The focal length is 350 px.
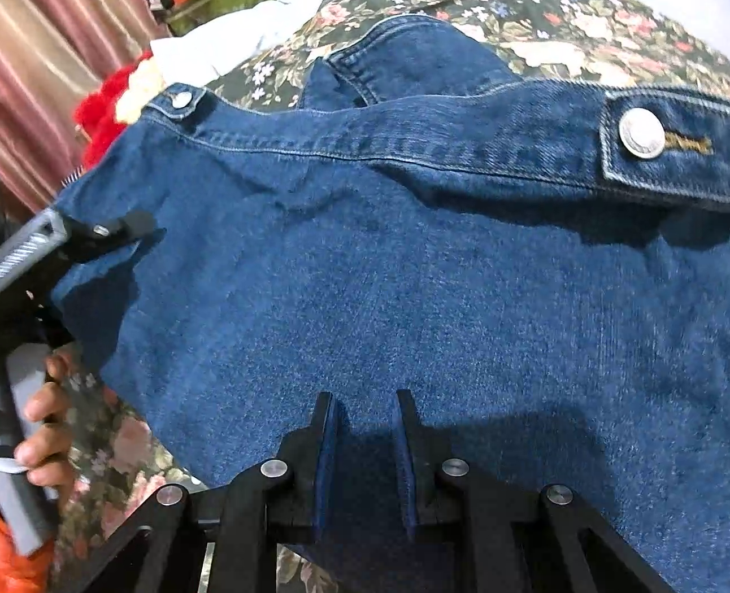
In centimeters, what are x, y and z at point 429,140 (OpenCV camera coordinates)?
(2.9, -7.0, 14.3)

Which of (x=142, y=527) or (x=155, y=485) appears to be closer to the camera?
(x=142, y=527)

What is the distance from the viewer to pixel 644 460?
0.08 metres

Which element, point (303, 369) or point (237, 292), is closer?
point (303, 369)

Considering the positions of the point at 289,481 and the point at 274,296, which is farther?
the point at 274,296

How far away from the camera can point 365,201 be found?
0.16 m

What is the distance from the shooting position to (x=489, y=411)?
0.346ft

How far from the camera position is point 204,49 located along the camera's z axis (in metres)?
0.40

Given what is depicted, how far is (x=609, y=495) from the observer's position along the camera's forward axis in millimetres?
76

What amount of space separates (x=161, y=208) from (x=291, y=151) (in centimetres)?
9.3

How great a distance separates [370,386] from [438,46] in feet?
0.61

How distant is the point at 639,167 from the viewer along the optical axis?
0.269 ft

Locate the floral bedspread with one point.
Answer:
[531,3]

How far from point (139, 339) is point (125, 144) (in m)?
0.17

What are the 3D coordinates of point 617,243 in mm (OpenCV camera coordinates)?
(99, -22, 109)

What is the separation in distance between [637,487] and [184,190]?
0.28 meters

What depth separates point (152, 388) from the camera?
0.15 meters

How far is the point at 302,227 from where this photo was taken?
0.542ft

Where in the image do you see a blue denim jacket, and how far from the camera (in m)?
(418,297), 0.133 m
